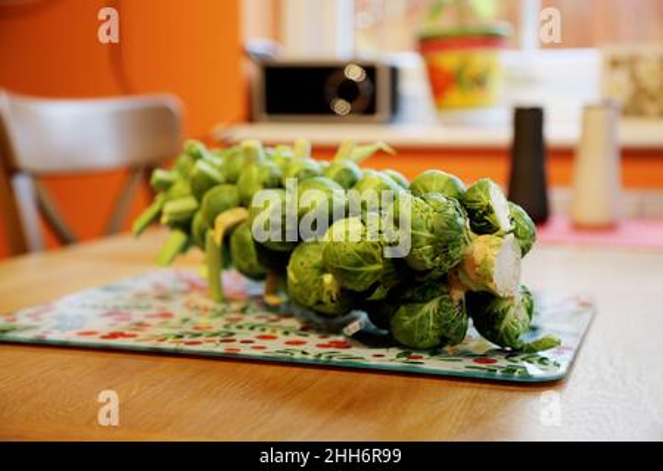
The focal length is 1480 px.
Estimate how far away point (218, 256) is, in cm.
115.8
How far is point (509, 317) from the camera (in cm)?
97.5
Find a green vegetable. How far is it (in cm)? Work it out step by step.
Pixel: (360, 240)
Opposite edges: (151, 184), (557, 340)
Size in pixels = sqrt((557 - 151)^2 + (340 - 184)^2) = 435 px
Actual size ≈ 29.7 cm
Distance = focal length * actual size / size in pixels = 1480 * 29.7 / 435 = 101.0 cm
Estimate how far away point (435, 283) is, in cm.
97.6
